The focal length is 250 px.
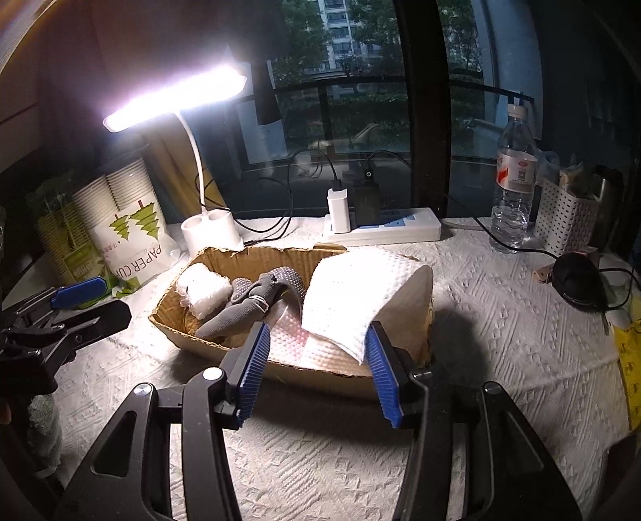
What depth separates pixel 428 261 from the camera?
32.3 cm

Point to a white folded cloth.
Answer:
(357, 288)

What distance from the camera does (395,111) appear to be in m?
0.41

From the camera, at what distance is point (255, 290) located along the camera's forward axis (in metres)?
0.22

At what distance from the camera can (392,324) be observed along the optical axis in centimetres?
15.0

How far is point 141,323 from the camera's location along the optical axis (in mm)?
290

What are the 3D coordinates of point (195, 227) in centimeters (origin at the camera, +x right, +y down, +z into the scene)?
(-19.6, -5.5, 36.1)

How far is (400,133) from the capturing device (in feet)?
1.42

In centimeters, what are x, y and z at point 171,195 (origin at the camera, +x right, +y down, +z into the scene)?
(-32.1, -14.6, 46.2)

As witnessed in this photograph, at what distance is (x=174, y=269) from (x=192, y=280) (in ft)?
0.66

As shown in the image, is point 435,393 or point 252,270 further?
point 252,270

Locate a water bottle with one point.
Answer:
(515, 180)

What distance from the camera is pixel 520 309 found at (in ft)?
0.72

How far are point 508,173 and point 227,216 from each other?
0.43 m

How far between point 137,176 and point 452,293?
48.4 cm

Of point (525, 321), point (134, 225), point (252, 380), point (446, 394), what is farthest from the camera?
point (134, 225)

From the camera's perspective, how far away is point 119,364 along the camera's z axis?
228 millimetres

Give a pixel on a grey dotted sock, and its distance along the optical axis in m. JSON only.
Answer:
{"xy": [248, 309], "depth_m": 0.207}

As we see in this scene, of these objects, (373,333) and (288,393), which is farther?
(288,393)

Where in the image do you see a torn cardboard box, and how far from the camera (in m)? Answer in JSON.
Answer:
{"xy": [257, 256], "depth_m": 0.282}

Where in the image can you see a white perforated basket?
[565,218]

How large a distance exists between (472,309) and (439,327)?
5.2 centimetres
